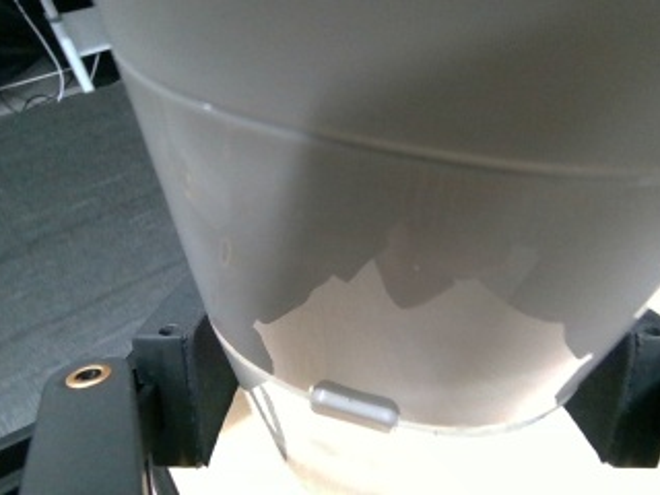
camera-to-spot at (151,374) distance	7.4 centimeters
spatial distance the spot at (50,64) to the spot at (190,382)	233.1 centimeters
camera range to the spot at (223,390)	8.7 centimeters
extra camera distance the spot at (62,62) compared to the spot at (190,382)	186.9 centimeters
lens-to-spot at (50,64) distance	193.4 centimeters
